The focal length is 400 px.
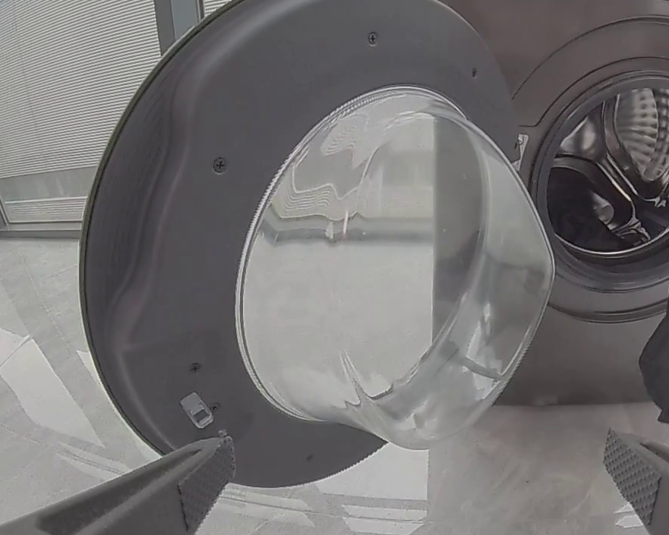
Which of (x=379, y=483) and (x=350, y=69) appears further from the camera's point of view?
(x=379, y=483)

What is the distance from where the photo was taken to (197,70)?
18.4 centimetres

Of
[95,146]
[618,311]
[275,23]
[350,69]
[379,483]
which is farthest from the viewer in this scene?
[95,146]

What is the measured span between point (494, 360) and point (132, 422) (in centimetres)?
31.0

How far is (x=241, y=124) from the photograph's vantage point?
0.204 meters

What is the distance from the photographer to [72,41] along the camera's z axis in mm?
1208

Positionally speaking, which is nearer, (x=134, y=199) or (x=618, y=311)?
(x=134, y=199)

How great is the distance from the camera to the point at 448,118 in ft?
0.947

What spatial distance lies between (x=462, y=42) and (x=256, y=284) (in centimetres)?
25.0

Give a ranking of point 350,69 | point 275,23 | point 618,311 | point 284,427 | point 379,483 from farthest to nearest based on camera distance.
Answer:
point 379,483 → point 618,311 → point 284,427 → point 350,69 → point 275,23

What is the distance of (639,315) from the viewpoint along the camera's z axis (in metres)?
0.521

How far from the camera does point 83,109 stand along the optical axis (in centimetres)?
135.4

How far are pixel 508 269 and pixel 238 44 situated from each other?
0.990 ft

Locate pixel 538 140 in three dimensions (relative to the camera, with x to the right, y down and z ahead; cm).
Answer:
(25.5, -16.2, 44.0)

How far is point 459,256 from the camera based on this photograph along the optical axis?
0.353m

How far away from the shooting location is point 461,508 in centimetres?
55.8

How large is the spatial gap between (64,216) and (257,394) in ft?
5.450

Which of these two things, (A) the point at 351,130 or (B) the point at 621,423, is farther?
(B) the point at 621,423

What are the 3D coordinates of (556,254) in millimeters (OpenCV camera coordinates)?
(317, -16, 511)

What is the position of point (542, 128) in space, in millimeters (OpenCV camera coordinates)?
(257, -175, 431)

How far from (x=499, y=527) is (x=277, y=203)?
0.597 metres

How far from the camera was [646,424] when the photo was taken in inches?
23.18

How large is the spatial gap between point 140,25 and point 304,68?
129.6 cm
